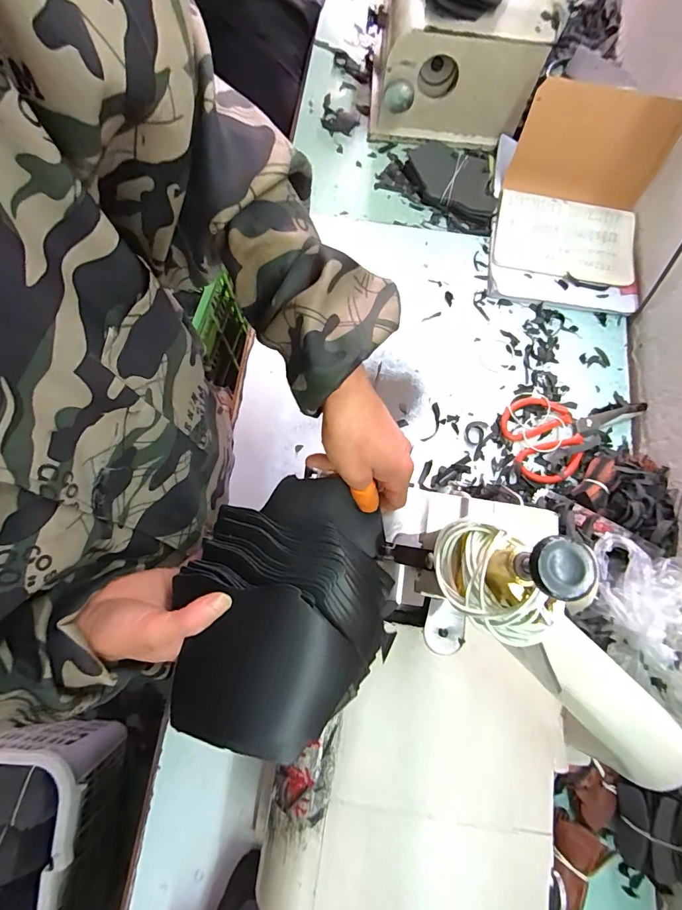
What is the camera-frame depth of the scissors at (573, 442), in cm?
55.8
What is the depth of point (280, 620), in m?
0.300
